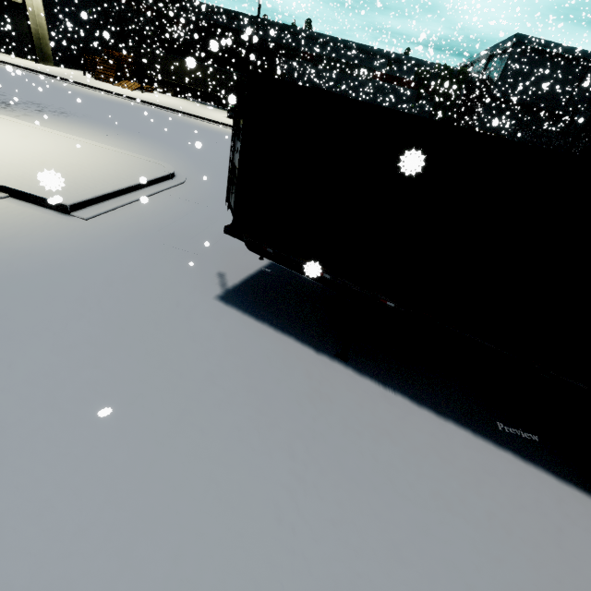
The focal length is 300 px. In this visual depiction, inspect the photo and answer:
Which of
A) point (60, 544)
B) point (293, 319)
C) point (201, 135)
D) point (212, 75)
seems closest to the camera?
point (60, 544)

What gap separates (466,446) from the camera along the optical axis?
4.20m

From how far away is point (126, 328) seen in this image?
15.0ft

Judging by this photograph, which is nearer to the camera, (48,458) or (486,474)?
(48,458)

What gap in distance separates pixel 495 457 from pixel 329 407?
2427 millimetres

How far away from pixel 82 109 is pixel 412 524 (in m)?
24.0

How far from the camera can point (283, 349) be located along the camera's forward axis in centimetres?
498

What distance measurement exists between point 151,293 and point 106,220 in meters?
3.27

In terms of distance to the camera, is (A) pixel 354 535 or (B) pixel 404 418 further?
(B) pixel 404 418

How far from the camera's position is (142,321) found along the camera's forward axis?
477 centimetres

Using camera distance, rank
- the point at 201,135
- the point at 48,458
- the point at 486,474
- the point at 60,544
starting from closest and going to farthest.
the point at 60,544 → the point at 48,458 → the point at 486,474 → the point at 201,135

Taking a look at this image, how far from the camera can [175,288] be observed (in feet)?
18.6

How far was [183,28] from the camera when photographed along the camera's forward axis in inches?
1758

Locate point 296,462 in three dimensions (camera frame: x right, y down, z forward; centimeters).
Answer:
(2, 197, 349)

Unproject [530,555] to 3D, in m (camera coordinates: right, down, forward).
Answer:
(2.57, 2.84, 3.23)

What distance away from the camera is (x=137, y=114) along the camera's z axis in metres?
20.3

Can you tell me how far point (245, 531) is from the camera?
285cm

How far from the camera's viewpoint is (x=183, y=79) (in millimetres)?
34844

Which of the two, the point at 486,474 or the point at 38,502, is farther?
the point at 486,474

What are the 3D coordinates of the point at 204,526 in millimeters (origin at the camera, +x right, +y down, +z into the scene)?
(-866, 2202, 2812)

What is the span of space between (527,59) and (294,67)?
31.7m

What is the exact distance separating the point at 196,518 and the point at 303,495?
1.11 m

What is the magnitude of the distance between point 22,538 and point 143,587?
1.10m
